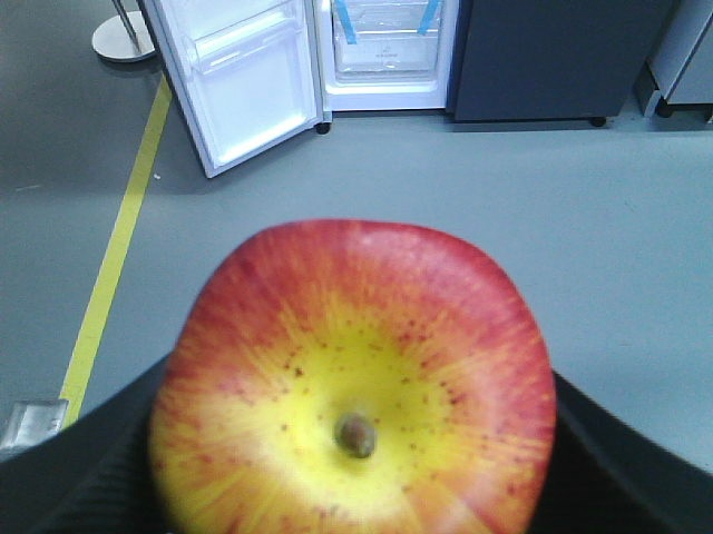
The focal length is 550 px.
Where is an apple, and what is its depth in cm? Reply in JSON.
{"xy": [358, 384], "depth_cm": 8.9}
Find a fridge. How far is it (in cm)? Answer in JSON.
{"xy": [261, 71], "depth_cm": 135.8}
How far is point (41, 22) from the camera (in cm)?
205.0
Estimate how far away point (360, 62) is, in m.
1.591
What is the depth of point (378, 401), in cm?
8.8
